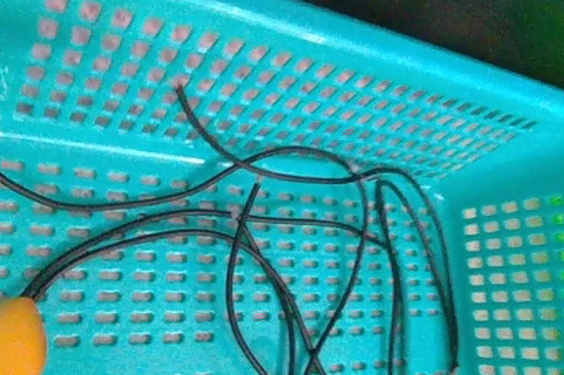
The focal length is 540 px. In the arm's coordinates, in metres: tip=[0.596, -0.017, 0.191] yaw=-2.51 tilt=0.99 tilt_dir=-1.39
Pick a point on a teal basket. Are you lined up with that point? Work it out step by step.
Teal basket: pixel (65, 32)
Going straight down, the gripper lands at: (85, 337)
Gap right in the picture ≈ -0.037 m
Gap up in the picture ≈ 0.097 m
Picture right, in the arm's axes = (cos(yaw), sin(yaw)) = (cos(-2.51), sin(-2.51)) = (-0.807, -0.590)
Picture up, in the arm's axes = (-sin(yaw), cos(yaw)) = (0.590, -0.807)
Move = gap right * picture right + gap up * picture up = -0.037 * (-0.807, -0.590) + 0.097 * (0.590, -0.807) = (0.087, -0.056) m
New position = tip + move = (0.596, -0.017) + (0.087, -0.056) = (0.683, -0.073) m
Distance to move = sqrt(0.087^2 + (-0.056)^2) = 0.103 m
Lined up (within 0.02 m)? 0.103 >= 0.02, so no
